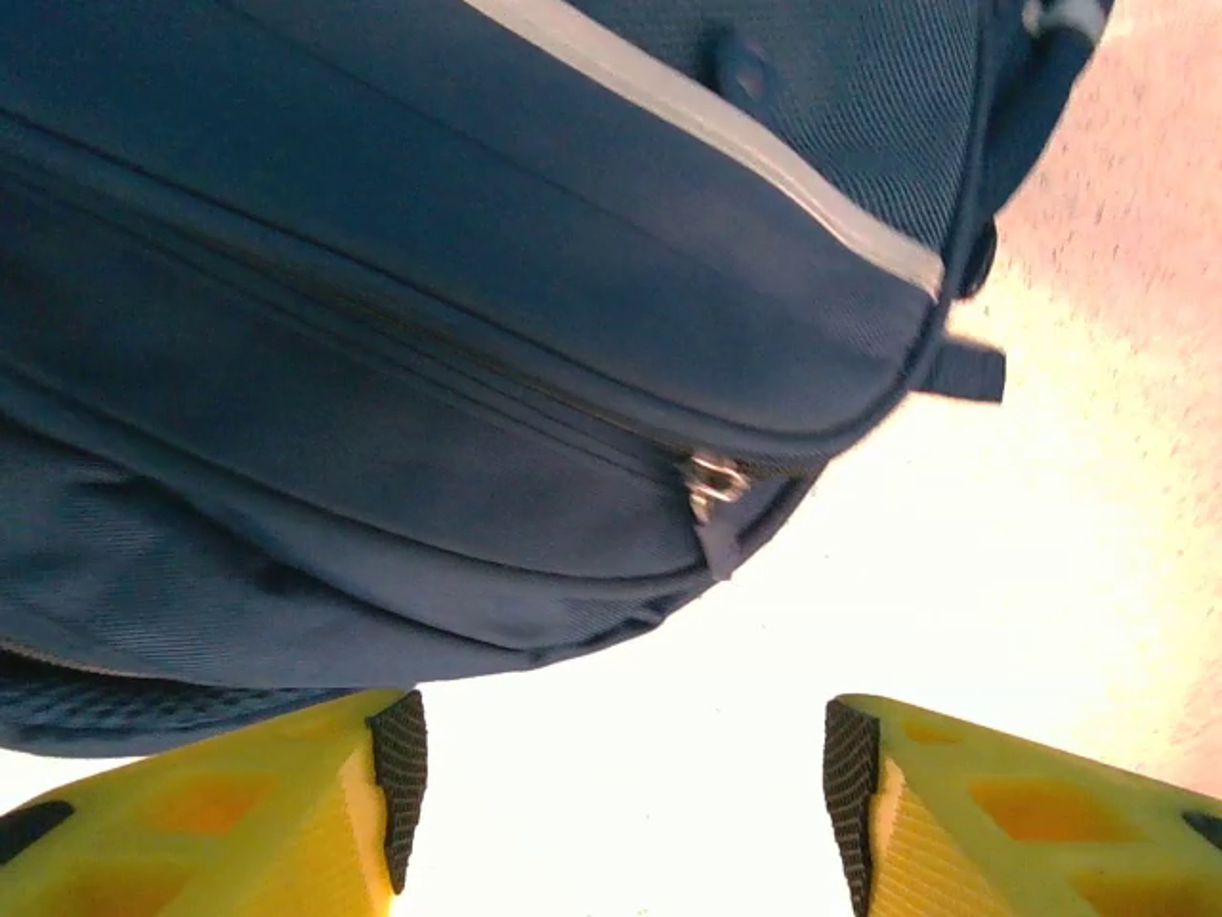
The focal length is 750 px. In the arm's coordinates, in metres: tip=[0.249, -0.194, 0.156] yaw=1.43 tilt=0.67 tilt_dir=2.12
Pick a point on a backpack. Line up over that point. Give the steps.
Backpack: at (440, 329)
Going straight down, the gripper lands at: (449, 605)
Error right in the image ~ -0.008 m
Error up in the image ~ 0.052 m
Image right, in the arm's axes = (cos(yaw), sin(yaw)) = (cos(1.43), sin(1.43)) = (0.140, 0.990)
Image up, in the arm's axes = (-sin(yaw), cos(yaw)) = (-0.990, 0.140)
Move = error right * image right + error up * image up = -0.008 * (0.140, 0.990) + 0.052 * (-0.990, 0.140) = (-0.053, -0.001) m
Goal = tip + move = (0.249, -0.194) + (-0.053, -0.001) = (0.196, -0.195) m
Distance to move = sqrt((-0.053)**2 + (-0.001)**2) = 0.053 m
Lined up before moving (within 0.02 m)? 0.053 >= 0.02, so no
